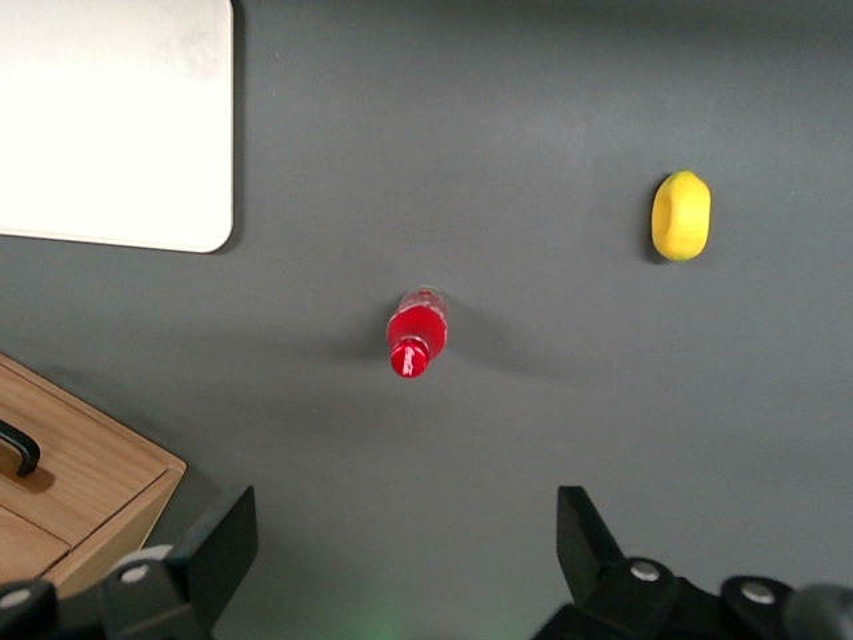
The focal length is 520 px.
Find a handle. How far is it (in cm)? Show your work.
Position in the image: (24, 446)
Endpoints: (11, 425), (33, 471)
Span in pixels = √((33 - 11)² + (471 - 425)²) = 51 px
Real span ≈ 4.7 cm
Depth = focal length × real span / span in pixels = 520 × 4.7 / 51 = 47.9 cm
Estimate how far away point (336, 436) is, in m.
0.599
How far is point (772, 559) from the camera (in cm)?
61.1
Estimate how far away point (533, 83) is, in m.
0.506
